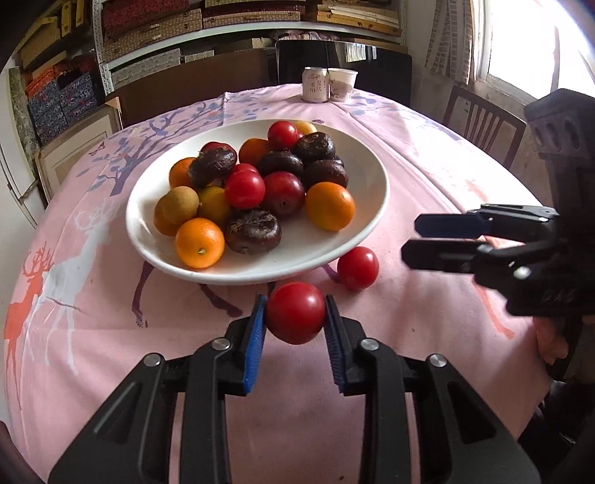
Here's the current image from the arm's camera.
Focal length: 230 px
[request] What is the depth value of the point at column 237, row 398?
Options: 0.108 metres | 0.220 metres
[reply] 0.108 metres
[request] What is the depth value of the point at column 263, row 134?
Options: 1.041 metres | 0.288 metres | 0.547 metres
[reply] 0.288 metres
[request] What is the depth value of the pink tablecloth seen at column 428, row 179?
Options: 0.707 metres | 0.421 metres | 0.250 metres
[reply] 0.250 metres
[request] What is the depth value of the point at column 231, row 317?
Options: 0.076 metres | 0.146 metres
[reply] 0.146 metres
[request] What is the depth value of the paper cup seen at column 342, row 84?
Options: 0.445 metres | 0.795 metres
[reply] 0.445 metres
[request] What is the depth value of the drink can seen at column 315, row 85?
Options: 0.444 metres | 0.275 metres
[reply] 0.444 metres
